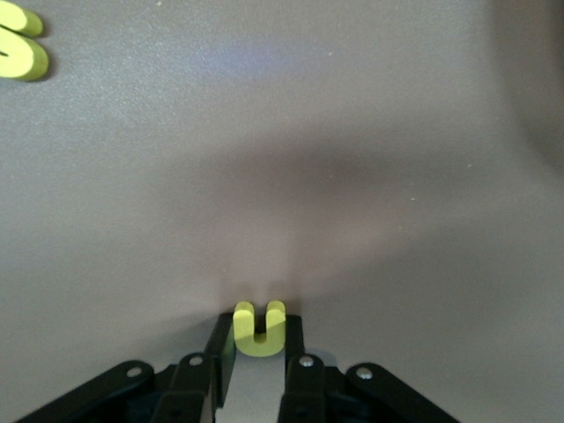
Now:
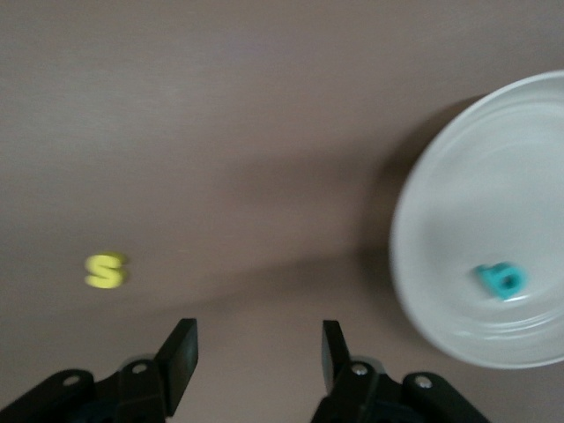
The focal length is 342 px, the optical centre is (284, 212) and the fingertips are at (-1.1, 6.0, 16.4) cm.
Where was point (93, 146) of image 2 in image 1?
out of view
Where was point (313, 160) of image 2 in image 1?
out of view
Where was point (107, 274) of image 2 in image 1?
[9, 46]
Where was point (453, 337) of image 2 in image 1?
out of view
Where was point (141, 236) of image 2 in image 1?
out of view
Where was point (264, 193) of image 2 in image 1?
out of view
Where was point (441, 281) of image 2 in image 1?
out of view
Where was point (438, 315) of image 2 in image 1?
out of view
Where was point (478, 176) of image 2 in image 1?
out of view
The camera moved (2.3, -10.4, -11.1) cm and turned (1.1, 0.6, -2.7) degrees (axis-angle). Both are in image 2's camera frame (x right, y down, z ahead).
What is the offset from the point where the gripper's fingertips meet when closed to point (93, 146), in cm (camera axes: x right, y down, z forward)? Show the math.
Match in image 1: out of view, so can't triangulate
Depth by eye ≈ 21.8 cm
Right of the camera ≈ -12.3 cm
Down from the camera ≈ -4.3 cm
From the fingertips = (right, down, depth) - fingertips = (-12.3, -4.3, 21.8) - (-1.1, 6.0, 16.4) = (-11.2, -10.3, 5.4) cm
Between the fingers? no
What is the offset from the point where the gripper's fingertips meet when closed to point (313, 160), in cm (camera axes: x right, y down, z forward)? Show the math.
Match in image 1: out of view, so can't triangulate
Depth by eye ≈ 22.6 cm
Right of the camera = (x - centre x) * depth / focal length = (313 - 284) * 22.6 / 342 = 1.9 cm
Down from the camera = (y - centre y) * depth / focal length = (160 - 212) * 22.6 / 342 = -3.4 cm
From the fingertips = (right, down, depth) - fingertips = (1.9, -3.4, 22.6) - (-1.1, 6.0, 16.4) = (3.0, -9.4, 6.2) cm
Between the fingers? no
